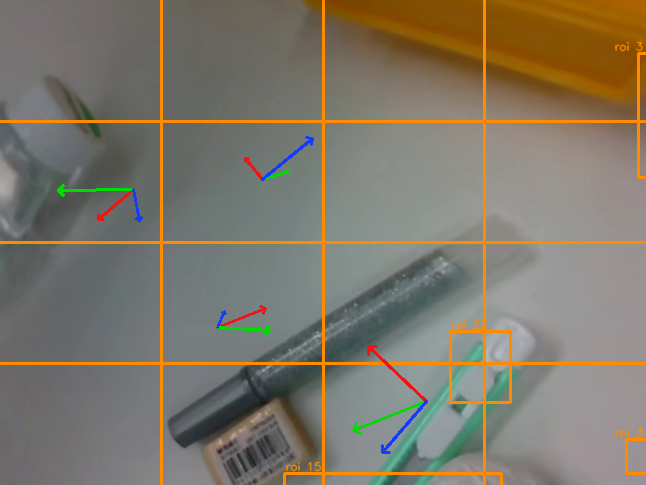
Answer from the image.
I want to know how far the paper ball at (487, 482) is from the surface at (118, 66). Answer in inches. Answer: I get 8.1 inches.
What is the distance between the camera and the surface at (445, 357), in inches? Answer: I'd say 8.6 inches.
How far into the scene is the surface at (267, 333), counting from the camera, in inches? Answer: That's 9.2 inches.
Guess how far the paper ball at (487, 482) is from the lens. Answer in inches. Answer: The camera is 7.3 inches from the paper ball at (487, 482).
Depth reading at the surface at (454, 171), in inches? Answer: 9.0 inches, roughly.
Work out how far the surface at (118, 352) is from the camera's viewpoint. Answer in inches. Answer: Close to 9.7 inches.
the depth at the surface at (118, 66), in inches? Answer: I'd estimate 10.6 inches.
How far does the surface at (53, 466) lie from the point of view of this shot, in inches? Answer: Close to 9.6 inches.
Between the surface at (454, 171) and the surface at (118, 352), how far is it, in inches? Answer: About 5.4 inches, straight-line.
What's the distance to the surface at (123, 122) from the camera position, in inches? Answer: That's 10.4 inches.
